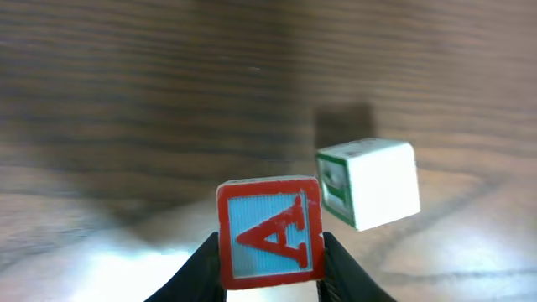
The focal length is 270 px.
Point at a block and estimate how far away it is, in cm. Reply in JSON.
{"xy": [271, 244], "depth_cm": 7.8}
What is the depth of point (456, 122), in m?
0.154
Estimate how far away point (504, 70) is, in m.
0.160
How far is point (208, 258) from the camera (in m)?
0.073
